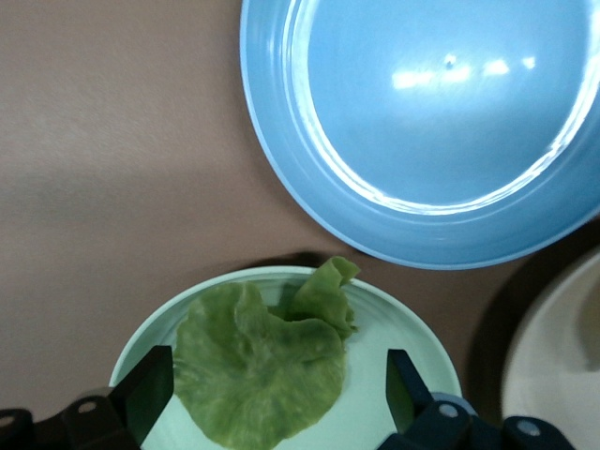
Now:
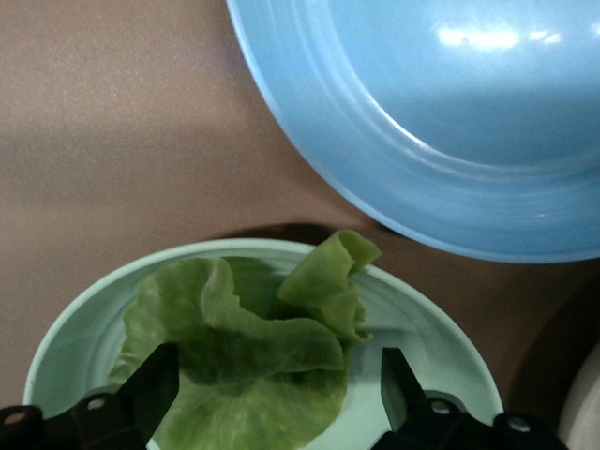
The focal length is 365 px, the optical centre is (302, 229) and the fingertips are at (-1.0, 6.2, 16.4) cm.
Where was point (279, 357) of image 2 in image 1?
[295, 350]
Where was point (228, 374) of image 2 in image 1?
[256, 368]
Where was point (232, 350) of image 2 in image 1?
[259, 348]
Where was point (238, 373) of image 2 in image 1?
[263, 366]
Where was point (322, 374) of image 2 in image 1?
[326, 360]
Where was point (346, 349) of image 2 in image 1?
[343, 340]
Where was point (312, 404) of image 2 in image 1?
[320, 386]
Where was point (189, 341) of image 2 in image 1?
[226, 345]
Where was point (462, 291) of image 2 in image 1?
[423, 293]
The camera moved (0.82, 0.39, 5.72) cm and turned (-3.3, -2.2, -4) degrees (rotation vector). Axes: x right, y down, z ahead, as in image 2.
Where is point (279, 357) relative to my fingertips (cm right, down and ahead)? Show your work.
Same point in image 1: (295, 350)
Lens distortion: small
Without the rotation = (295, 350) rotated by (3.3, 2.2, 4) degrees = (301, 327)
Shift in y = 327 − 357 = -30 px
Pixels from centre = 327 − 229 = 98 px
Depth = (focal length × move down − pixels from centre × move ahead) / shift = (365 × 0.39 − 98 × 5.72) / (-30) = (142.35 − 560.56) / (-30) = -418.21 / (-30) = 13.9 cm
Right of the camera = (x − centre x) × depth / focal length = (279 − 302) × 13.9 / 365 = -0.9 cm
Down from the camera = (y − centre y) × depth / focal length = (357 − 229) × 13.9 / 365 = 4.9 cm
From the fingertips = (right, down, depth) − fingertips = (-0.9, 4.9, 13.9) − (-1.0, 6.2, 16.4) = (0.1, -1.3, -2.5) cm
Would closing now pinch that exact spot? maybe
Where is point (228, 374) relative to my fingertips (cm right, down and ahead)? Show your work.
Same point in image 1: (256, 368)
Lens distortion: small
Without the rotation = (256, 368) rotated by (3.3, 2.2, 4) degrees = (262, 341)
Shift in x = 262 − 228 = 34 px
Pixels from centre = 262 − 302 = -40 px
Depth = (focal length × move right − pixels from centre × move ahead) / shift = (365 × 0.82 − (-40) × 5.72) / 34 = (299.3 − (-228.8)) / 34 = 528.1 / 34 = 15.5 cm
Right of the camera = (x − centre x) × depth / focal length = (228 − 302) × 15.5 / 365 = -3.1 cm
Down from the camera = (y − centre y) × depth / focal length = (374 − 229) × 15.5 / 365 = 6.2 cm
From the fingertips = (right, down, depth) − fingertips = (-3.1, 6.2, 15.5) − (-1.0, 6.2, 16.4) = (-2.1, 0.0, -0.9) cm
Would closing now pinch that exact spot? maybe
